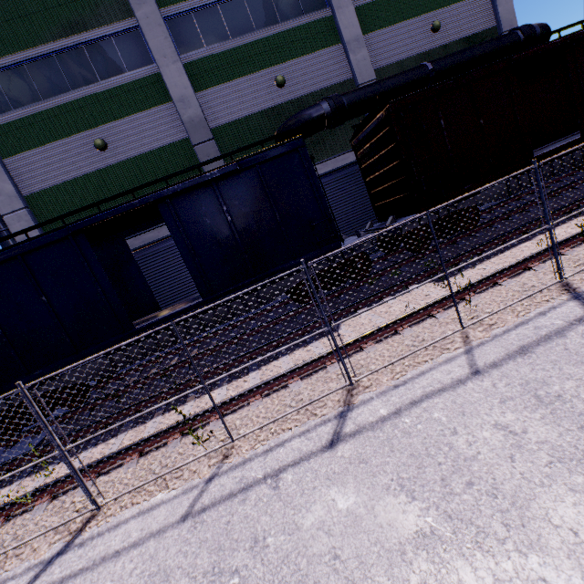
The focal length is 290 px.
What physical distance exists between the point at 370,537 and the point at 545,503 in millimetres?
1498

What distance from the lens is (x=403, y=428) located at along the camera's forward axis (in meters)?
3.57

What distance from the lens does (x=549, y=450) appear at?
9.27ft

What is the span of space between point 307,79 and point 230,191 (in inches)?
339

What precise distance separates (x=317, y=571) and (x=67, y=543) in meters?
3.64

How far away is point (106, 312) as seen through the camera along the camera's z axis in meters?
8.11

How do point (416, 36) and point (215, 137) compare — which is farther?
point (416, 36)

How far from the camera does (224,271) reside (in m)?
8.54

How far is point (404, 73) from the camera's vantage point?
1236 cm

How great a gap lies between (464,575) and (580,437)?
1827mm

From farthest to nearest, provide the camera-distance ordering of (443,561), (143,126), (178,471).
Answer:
(143,126), (178,471), (443,561)

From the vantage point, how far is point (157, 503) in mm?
3965

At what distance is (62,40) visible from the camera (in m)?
11.4

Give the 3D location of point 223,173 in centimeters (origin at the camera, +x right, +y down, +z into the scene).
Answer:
(-190, -325, 804)

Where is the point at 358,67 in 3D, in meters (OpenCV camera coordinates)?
(3.01, -10.18, 13.27)

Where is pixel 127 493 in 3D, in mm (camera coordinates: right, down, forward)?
(-2428, 2966, 4305)

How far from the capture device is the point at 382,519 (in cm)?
271

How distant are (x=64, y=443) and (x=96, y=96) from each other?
41.8ft

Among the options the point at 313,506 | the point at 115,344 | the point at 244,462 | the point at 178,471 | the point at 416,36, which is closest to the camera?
the point at 313,506

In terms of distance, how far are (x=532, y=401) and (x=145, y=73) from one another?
16022mm

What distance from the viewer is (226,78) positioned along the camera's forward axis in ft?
41.2

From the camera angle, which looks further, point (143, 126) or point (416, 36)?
point (416, 36)

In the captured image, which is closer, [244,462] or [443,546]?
[443,546]
